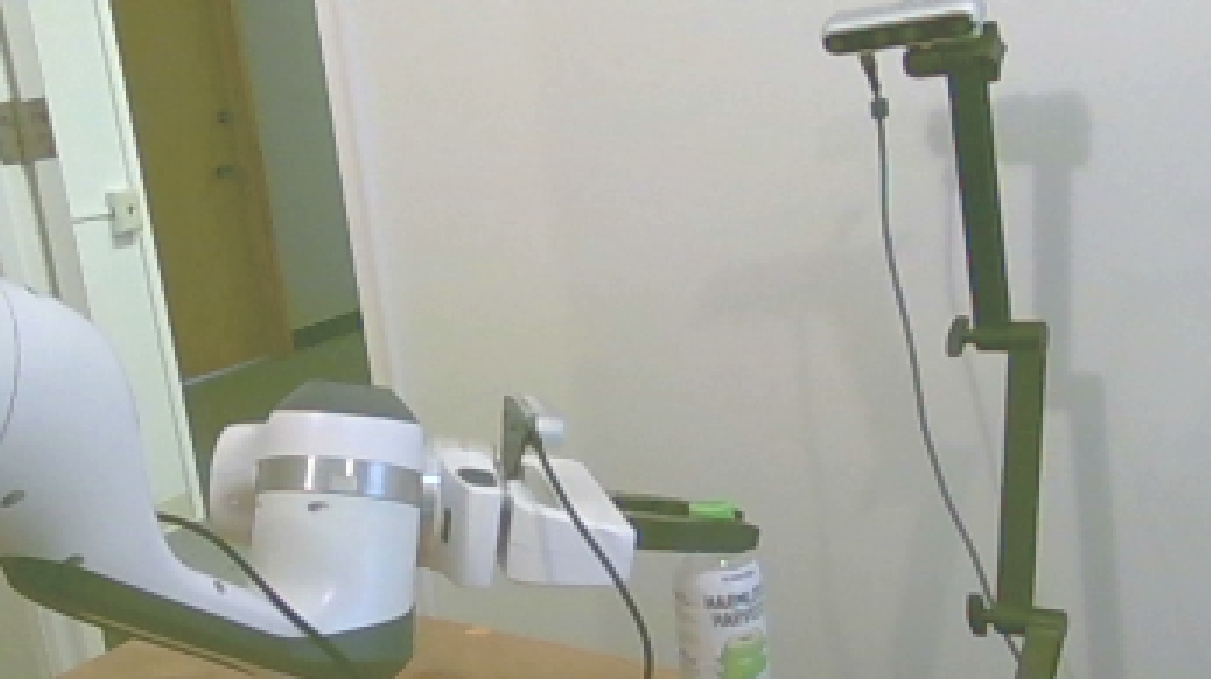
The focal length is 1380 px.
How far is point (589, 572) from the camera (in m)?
0.813
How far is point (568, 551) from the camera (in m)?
0.810
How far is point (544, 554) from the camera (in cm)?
81.2
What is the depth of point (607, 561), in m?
0.811
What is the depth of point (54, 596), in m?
0.649
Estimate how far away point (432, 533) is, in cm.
85.9
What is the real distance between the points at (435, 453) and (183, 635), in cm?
23.4
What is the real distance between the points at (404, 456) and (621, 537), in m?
0.138
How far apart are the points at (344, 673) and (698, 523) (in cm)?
26.8
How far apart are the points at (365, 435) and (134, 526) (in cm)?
15.4
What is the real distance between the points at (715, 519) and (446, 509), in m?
0.178
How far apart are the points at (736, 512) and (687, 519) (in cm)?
5.8
